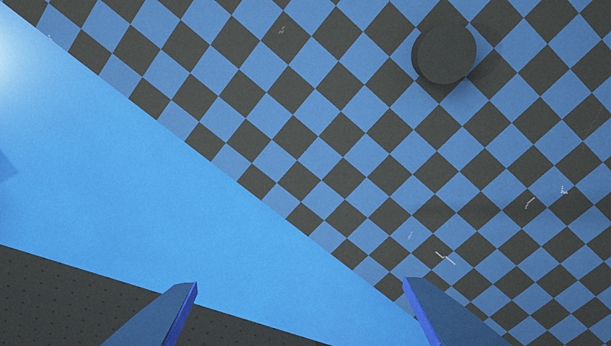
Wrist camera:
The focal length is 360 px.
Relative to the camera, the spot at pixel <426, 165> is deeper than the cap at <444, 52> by 3 cm.
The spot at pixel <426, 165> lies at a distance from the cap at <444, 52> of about 6 cm.
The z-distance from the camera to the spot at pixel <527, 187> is 18 cm.
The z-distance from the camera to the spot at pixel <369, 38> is 16 cm.
